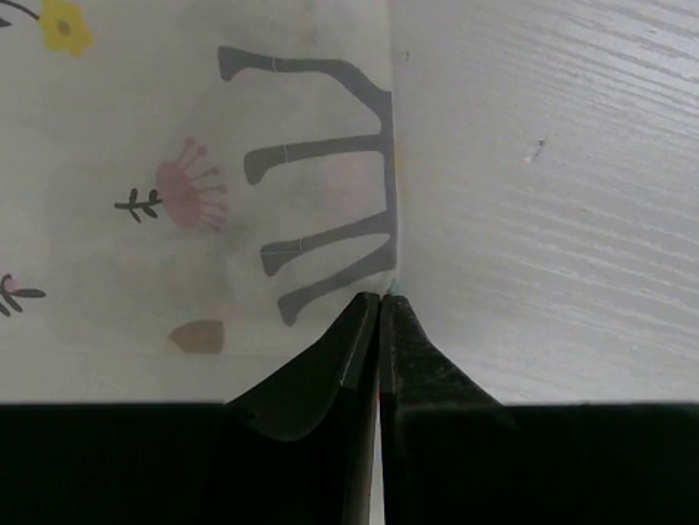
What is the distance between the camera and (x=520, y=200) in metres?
0.141

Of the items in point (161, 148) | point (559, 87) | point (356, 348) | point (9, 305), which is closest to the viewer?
point (356, 348)

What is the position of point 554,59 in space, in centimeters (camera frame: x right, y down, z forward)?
(4.8, -4.8, 13.0)

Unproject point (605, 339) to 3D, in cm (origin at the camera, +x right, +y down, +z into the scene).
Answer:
(6.7, 2.0, 14.7)

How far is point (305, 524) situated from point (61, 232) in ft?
0.439

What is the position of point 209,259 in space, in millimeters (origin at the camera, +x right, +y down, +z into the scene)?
(-37, -1, 159)

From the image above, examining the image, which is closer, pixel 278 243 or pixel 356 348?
pixel 356 348

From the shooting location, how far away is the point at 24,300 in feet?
0.563

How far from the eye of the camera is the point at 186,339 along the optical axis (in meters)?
0.167

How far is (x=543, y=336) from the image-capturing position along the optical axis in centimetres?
15.0

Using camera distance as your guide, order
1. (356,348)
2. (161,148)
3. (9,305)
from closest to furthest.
(356,348), (161,148), (9,305)

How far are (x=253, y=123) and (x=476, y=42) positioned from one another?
0.058 metres

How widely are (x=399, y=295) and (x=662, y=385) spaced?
7.5 cm

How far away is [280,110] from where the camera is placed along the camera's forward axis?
0.145 m

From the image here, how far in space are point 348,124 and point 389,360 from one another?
0.223 ft

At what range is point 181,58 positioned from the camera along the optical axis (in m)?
0.145

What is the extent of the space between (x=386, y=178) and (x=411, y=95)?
0.070 ft

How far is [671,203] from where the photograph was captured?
135mm

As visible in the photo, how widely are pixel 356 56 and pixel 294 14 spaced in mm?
18

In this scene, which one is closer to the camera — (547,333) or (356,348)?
(356,348)

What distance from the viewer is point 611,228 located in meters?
0.139

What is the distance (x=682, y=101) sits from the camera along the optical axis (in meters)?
0.128

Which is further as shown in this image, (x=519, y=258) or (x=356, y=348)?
(x=519, y=258)
